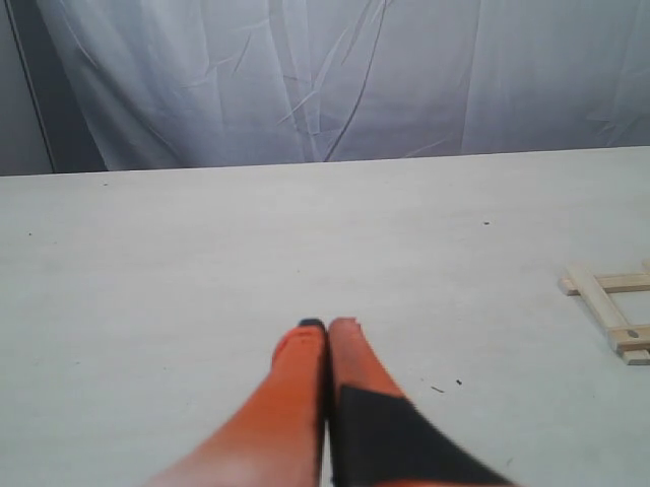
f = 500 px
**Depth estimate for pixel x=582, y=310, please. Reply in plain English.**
The scene depth at pixel x=582, y=310 is 0.426 m.

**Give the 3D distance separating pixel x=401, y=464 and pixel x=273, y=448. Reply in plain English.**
Measured in 3D, the distance from pixel x=401, y=464 to pixel x=273, y=448 is 0.017 m.

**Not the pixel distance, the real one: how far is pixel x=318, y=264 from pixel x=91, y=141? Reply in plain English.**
Pixel x=91, y=141 lies at a distance from pixel x=318, y=264 of about 0.669 m.

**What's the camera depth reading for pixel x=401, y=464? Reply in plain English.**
From the viewpoint of this photo, pixel x=401, y=464 is 0.064 m away.

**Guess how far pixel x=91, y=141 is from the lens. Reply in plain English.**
As far as I can tell, pixel x=91, y=141 is 0.956 m from the camera.

